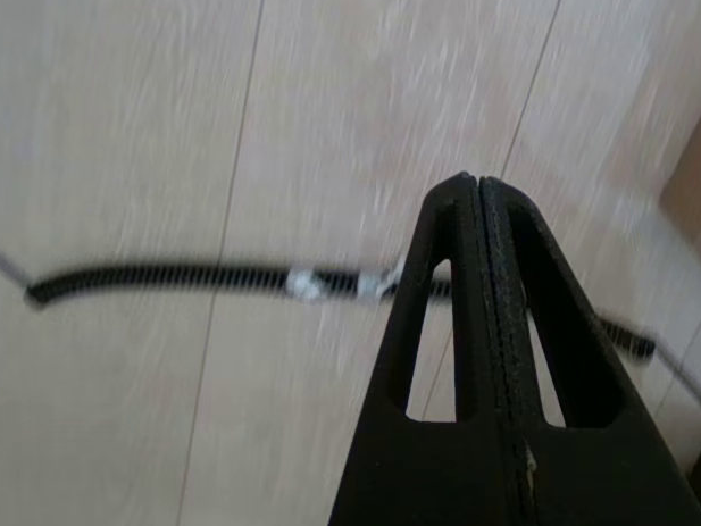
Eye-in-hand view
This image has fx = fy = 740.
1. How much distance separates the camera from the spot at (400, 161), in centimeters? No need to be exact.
Approximately 57 centimeters.
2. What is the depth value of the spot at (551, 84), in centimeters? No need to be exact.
It's about 53 centimeters away.
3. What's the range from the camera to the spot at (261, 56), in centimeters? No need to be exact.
I'd say 55 centimeters.
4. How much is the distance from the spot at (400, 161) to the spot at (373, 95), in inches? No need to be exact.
Straight line: 2 inches.
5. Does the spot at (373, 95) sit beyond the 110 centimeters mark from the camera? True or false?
False
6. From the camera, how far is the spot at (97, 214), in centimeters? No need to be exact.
Roughly 62 centimeters.
